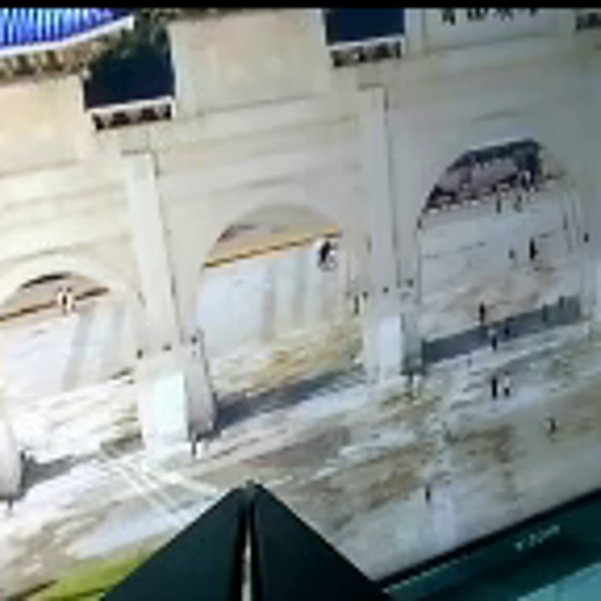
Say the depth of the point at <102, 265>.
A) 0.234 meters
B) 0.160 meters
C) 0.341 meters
C
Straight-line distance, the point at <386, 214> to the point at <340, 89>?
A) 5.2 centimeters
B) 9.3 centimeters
A
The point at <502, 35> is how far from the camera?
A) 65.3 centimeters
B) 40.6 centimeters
B
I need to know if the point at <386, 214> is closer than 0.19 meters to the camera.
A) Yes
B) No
B
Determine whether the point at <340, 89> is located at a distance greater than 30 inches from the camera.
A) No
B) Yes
A
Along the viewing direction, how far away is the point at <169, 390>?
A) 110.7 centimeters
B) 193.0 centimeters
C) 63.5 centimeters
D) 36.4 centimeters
D
